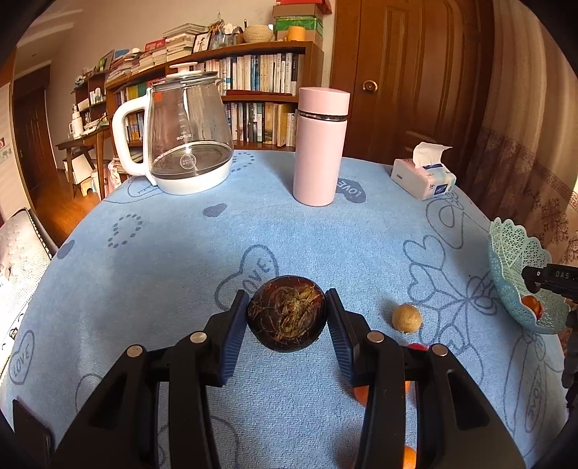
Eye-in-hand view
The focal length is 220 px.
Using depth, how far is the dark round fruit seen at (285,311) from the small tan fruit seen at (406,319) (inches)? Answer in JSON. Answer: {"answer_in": 4.9}
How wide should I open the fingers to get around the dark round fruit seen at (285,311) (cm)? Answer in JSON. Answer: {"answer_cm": 4.1}
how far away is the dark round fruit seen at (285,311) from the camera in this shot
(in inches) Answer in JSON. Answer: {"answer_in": 4.0}
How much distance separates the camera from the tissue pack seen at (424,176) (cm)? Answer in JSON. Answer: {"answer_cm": 33.3}
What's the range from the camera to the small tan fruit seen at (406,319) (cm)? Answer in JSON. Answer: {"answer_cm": 16.0}
